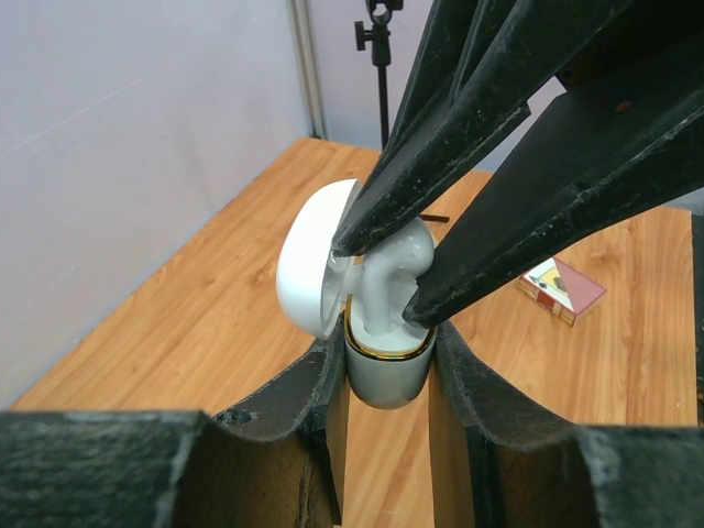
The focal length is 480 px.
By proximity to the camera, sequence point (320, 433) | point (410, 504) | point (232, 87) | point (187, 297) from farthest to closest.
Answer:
point (232, 87)
point (187, 297)
point (410, 504)
point (320, 433)

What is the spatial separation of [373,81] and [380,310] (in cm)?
83.7

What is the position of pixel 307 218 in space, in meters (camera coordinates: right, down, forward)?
(-0.010, -0.011, 0.115)

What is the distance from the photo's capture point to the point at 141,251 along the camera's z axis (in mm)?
684

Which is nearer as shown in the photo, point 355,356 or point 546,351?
point 355,356

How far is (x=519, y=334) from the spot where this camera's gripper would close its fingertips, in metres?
0.460

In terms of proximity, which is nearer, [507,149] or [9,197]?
[9,197]

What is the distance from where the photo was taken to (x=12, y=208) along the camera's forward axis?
52.4 centimetres

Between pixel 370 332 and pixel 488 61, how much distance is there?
61 mm

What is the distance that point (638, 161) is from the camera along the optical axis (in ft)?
0.246

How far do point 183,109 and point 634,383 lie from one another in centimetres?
67.5

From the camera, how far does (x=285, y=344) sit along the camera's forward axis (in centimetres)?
58.9

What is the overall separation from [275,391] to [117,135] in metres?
0.612

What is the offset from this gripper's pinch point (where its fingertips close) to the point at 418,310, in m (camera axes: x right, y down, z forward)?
(0.002, -0.009, -0.047)

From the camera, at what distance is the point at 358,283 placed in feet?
0.381

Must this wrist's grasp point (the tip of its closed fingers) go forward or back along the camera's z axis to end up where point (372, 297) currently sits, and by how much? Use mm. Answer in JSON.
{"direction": "back", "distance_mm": 44}

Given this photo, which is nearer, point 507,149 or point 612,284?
point 612,284

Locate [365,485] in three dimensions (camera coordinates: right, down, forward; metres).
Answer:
(0.014, 0.213, 0.455)

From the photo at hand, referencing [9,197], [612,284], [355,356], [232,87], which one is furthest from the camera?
[232,87]

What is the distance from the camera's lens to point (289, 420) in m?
0.073

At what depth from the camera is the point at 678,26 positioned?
7.9cm

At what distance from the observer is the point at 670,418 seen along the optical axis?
1.516 ft

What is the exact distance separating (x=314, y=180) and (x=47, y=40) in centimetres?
42.0

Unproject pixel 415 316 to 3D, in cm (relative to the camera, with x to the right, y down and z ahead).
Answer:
(1.4, 1.1, 10.3)

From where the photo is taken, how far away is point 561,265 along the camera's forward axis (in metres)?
0.607

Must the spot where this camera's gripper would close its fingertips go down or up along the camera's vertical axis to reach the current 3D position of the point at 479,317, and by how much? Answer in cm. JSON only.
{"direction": "down", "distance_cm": 4.8}

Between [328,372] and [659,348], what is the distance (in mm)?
566
